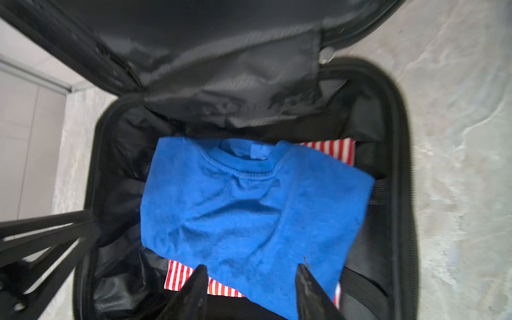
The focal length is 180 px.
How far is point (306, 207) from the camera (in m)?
0.173
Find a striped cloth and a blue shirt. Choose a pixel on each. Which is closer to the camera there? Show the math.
Striped cloth: at (340, 149), depth ≈ 19.0 cm
Blue shirt: at (249, 208), depth ≈ 21.2 cm
Compare the depths: 19.0 < 21.2
Answer: striped cloth
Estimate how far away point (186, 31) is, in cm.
19.4
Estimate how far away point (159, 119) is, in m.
0.291
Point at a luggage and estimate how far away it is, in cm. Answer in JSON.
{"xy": [210, 69], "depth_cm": 20.9}
